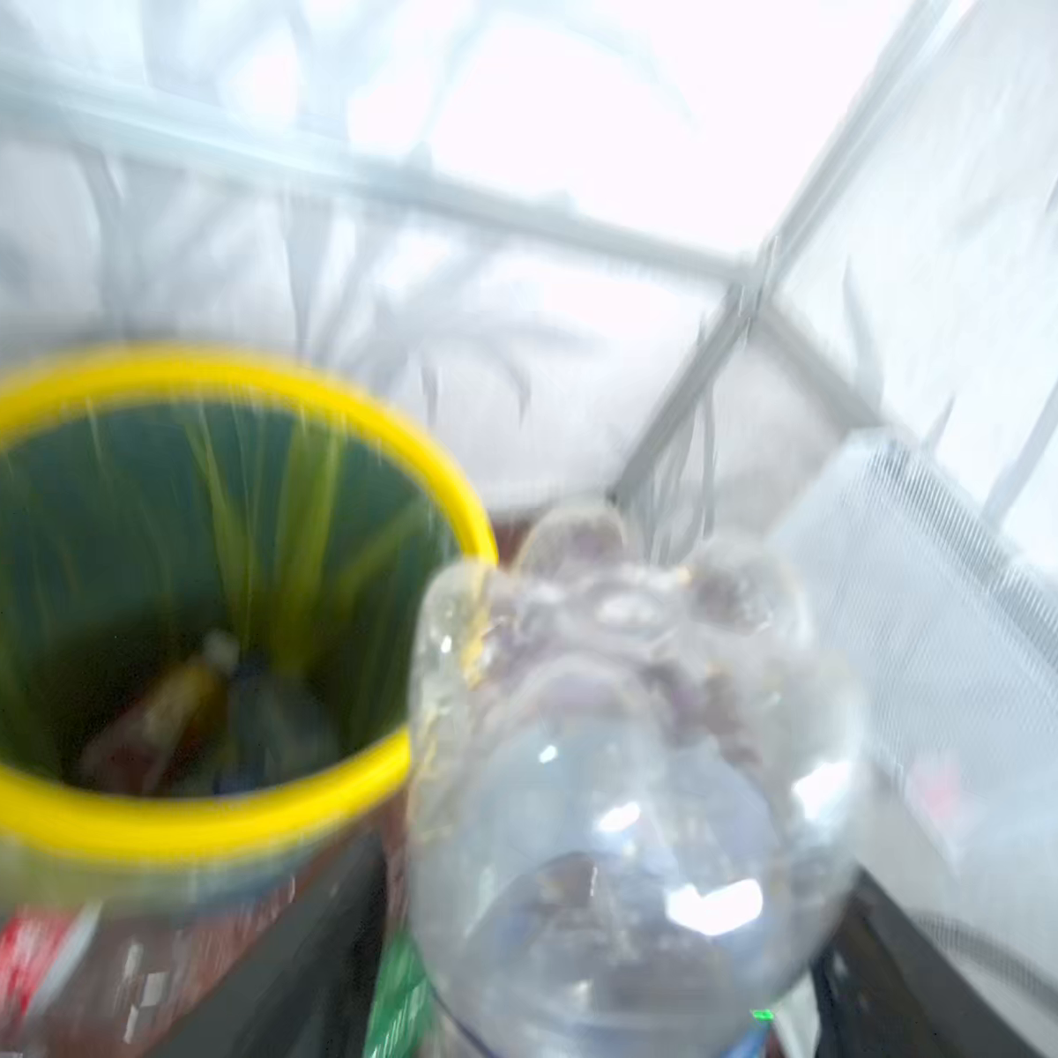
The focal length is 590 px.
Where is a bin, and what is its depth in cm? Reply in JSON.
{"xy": [21, 805], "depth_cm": 20.7}
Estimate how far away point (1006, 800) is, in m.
0.56
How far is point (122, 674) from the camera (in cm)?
45.1
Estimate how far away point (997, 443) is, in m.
0.58
